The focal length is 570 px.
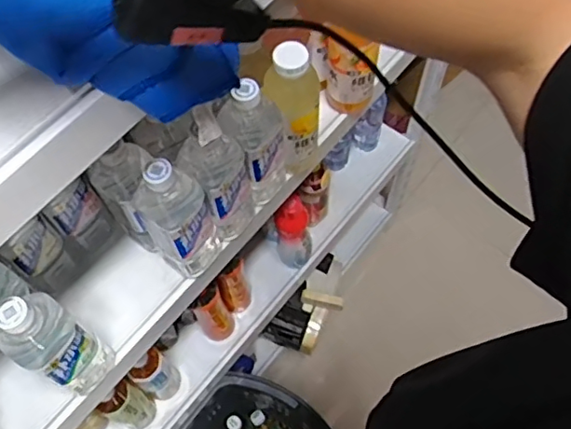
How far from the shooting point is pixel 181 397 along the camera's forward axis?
107.9cm

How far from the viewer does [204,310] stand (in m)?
0.989

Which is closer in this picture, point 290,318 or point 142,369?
point 142,369

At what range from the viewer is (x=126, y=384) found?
2.972ft

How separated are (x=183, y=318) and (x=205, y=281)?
385 millimetres

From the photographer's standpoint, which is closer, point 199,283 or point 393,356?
point 199,283

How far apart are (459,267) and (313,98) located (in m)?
0.792

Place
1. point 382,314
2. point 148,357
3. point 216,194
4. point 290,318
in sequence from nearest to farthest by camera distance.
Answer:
point 216,194 → point 148,357 → point 290,318 → point 382,314

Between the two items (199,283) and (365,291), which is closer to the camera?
(199,283)

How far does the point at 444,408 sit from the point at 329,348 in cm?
132.1

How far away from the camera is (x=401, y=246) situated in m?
1.423

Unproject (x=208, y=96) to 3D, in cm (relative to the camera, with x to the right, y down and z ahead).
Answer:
(-5.3, -8.1, 39.1)

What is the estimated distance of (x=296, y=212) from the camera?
997 mm

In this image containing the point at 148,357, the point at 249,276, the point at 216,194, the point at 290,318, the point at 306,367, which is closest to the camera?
the point at 216,194

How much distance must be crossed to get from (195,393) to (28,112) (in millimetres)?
829

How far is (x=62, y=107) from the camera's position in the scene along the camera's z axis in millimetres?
385

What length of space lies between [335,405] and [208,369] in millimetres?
725

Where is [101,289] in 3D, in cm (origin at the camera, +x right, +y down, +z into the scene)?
(-23.1, 9.4, 70.9)

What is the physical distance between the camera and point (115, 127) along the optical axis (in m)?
0.437

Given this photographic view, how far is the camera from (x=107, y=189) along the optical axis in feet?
1.997

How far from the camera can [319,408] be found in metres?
1.731

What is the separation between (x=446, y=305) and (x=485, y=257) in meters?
0.199

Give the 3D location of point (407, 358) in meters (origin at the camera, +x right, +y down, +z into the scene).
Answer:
(0.336, 0.396, 1.576)
